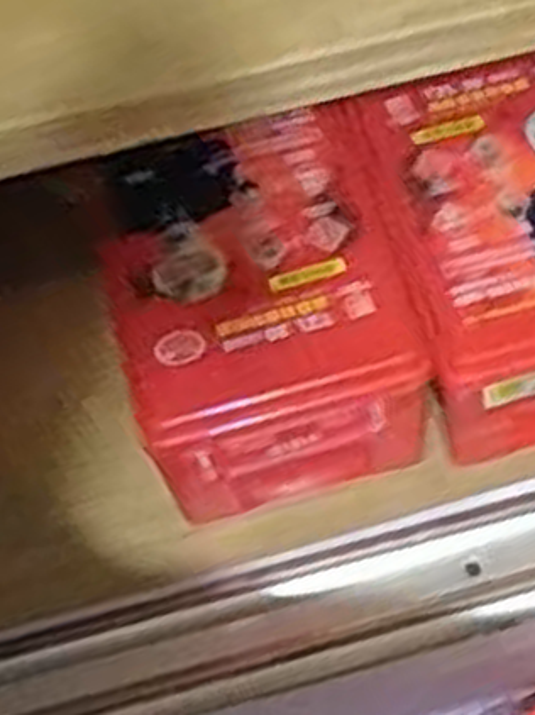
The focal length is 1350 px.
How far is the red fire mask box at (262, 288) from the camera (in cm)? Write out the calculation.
Endpoints: (204, 132), (310, 491)
True size ≈ 18.9 cm
Apparent size = sqrt((310 - 204)^2 + (491 - 132)^2) = 374 px
Depth = focal length * true size / apparent size = 1350 * 18.9 / 374 = 68.2 cm
